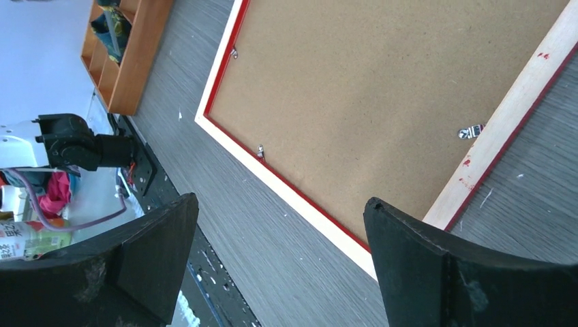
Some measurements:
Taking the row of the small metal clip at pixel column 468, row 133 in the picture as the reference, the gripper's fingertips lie below it.
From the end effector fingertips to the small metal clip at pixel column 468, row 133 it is 15 cm.
